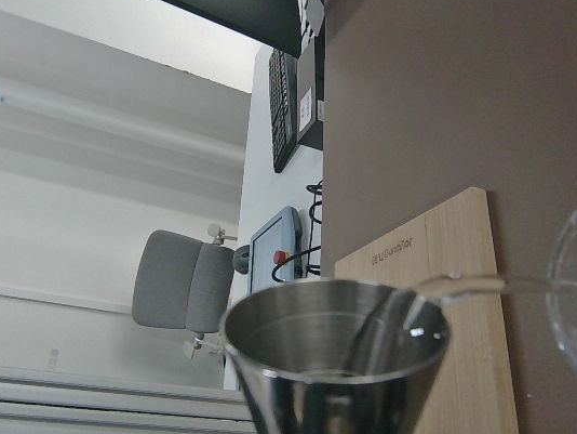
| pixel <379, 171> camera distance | 0.6 metres |
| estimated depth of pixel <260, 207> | 1.3 metres |
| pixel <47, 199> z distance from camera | 2.5 metres |
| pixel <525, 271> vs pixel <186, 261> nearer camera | pixel <525, 271> |
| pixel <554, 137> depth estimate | 0.4 metres |
